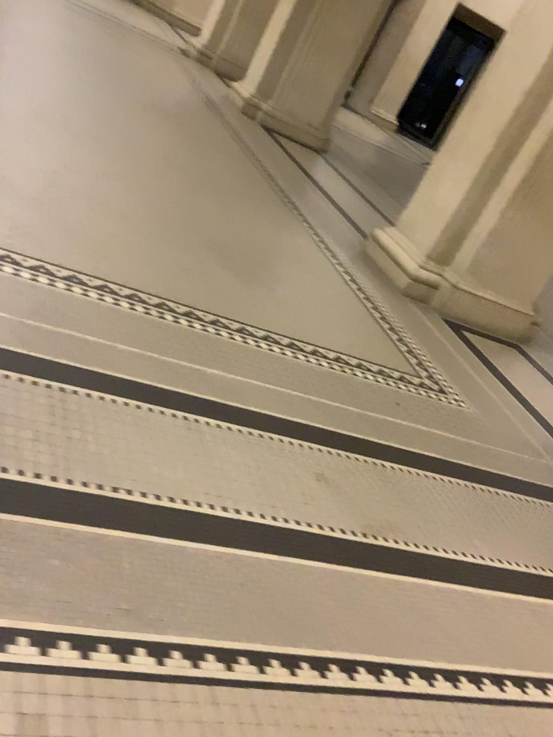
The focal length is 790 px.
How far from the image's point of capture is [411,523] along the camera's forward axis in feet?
8.74

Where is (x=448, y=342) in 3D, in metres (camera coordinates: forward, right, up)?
(4.62, 1.01, 0.15)

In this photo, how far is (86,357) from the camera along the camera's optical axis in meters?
2.57

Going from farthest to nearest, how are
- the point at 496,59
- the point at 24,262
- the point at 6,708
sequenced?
the point at 496,59
the point at 24,262
the point at 6,708

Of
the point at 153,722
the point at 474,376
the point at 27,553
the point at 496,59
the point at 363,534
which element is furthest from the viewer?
the point at 496,59

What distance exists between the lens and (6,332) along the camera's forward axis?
248 cm

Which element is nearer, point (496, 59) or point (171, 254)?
point (171, 254)

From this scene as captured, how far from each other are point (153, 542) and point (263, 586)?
0.30m

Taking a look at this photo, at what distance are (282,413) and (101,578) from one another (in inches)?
48.4

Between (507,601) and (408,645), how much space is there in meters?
0.54

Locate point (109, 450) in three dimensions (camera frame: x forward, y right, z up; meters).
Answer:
(2.21, -0.47, -0.23)

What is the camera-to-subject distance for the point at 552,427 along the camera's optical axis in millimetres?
4216

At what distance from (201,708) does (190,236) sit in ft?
9.45

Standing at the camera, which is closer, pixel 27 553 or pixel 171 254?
pixel 27 553

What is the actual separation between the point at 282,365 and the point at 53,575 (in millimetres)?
1680

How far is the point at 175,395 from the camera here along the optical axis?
2649mm

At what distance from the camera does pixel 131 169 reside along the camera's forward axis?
4643 millimetres

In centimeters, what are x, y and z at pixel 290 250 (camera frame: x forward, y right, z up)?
(474, 8, 71)

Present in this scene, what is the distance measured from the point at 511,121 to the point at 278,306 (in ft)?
6.86

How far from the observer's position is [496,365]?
4.70 meters

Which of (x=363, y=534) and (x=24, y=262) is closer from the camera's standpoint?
(x=363, y=534)

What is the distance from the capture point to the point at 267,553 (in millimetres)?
2173

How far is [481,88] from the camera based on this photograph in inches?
193
